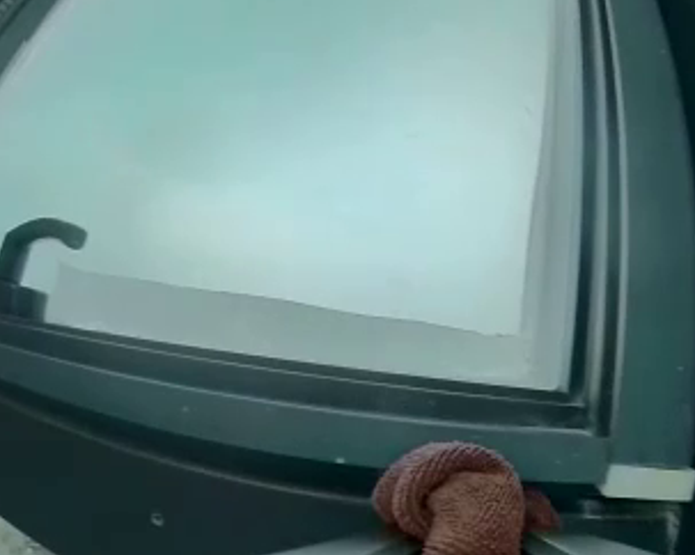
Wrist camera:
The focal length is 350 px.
[INFO] measured depth of pixel 560,186: 16.9 cm
[INFO] farthest of pixel 315,198 and the dark red cloth near 462,496: Pixel 315,198
[INFO] range the dark red cloth near 462,496 to pixel 560,186: 17.0 cm
[INFO] distant one of pixel 508,521, pixel 280,491: Pixel 280,491
